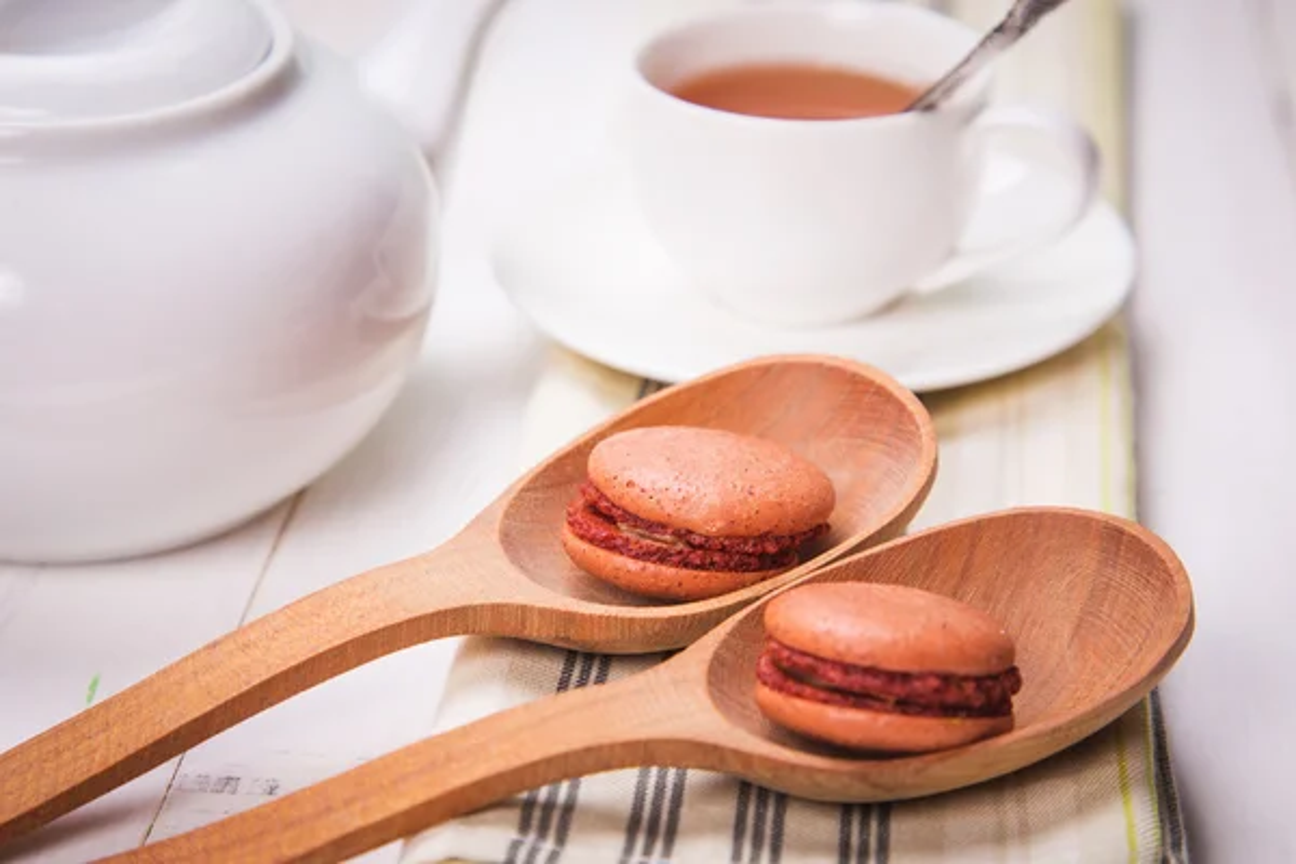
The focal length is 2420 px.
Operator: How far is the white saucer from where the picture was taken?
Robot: 559 millimetres.
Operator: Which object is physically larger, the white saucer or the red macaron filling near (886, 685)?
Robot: The white saucer.
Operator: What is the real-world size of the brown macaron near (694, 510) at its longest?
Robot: 48 millimetres.
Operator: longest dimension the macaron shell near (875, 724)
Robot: 39 millimetres.
